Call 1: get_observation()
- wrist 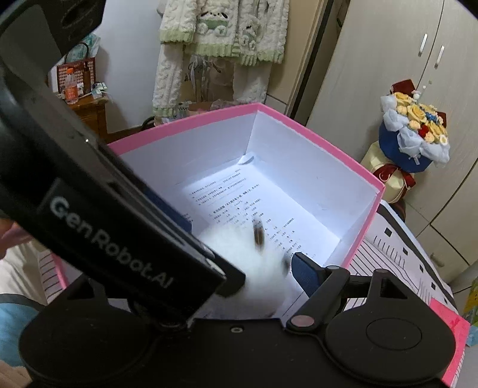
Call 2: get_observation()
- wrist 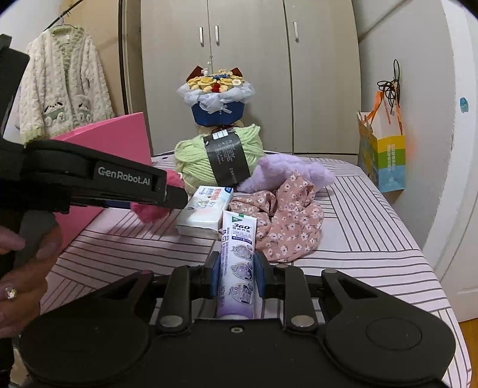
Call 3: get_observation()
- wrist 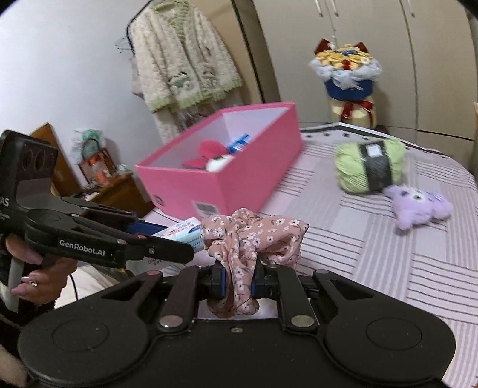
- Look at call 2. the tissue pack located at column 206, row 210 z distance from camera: 216mm.
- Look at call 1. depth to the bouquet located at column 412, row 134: 417mm.
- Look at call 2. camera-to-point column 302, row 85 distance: 863mm.
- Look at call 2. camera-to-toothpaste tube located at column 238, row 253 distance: 135mm.
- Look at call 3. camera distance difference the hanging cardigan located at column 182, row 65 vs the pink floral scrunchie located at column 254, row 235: 808mm.
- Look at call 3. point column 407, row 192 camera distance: 237mm.
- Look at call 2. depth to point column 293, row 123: 952mm.
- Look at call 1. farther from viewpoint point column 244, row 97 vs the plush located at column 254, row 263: Point column 244, row 97.
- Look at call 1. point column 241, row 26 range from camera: 680mm.
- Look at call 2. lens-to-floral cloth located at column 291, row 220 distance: 192mm.
